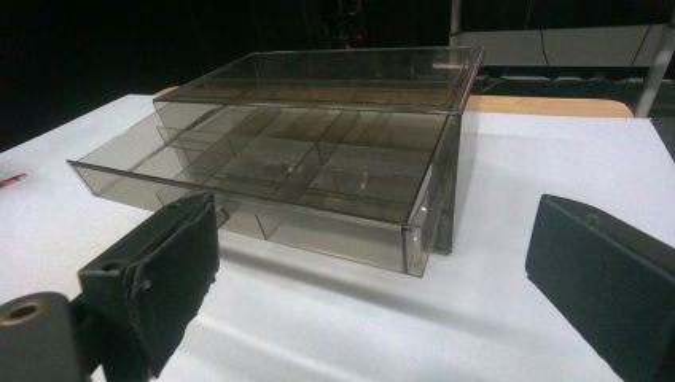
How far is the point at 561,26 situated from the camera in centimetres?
160.1

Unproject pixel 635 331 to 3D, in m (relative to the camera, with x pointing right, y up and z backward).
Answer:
(0.054, -0.026, -0.063)

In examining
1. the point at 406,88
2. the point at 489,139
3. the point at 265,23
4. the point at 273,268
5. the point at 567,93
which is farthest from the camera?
the point at 567,93

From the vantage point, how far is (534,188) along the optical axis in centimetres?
27.8

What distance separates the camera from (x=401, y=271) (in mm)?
146

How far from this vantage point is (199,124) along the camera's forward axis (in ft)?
0.872

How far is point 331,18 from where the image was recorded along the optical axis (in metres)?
1.939

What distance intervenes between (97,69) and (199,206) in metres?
1.345

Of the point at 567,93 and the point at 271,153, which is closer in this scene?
the point at 271,153

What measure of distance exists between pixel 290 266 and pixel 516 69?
2.104 m

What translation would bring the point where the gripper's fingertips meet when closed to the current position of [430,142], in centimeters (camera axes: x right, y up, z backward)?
(4.4, 3.4, -8.4)

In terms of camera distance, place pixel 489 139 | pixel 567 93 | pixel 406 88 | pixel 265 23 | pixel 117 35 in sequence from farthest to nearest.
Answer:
pixel 567 93
pixel 265 23
pixel 117 35
pixel 489 139
pixel 406 88

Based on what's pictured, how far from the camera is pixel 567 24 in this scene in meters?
1.587

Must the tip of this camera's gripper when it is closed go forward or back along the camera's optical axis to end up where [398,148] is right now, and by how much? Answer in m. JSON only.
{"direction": "forward", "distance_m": 0.095}

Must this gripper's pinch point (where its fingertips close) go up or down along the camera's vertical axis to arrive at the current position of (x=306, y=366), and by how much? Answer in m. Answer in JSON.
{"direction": "down", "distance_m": 0.090}

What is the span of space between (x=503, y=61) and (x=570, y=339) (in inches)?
65.10

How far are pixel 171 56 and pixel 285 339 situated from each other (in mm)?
1531

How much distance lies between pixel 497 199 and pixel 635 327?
0.224 metres

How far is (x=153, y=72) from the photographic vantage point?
4.420ft

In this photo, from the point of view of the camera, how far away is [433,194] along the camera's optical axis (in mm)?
167

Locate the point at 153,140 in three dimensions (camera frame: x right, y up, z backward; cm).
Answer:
(-14.3, 3.9, -26.8)

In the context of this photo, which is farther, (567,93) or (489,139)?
(567,93)

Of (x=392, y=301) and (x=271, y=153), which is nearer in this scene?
(x=392, y=301)

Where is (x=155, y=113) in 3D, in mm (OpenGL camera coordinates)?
(-145, 61, -274)

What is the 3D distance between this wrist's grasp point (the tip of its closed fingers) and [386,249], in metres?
0.035

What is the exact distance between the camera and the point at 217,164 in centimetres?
27.9

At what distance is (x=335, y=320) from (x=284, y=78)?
239 millimetres
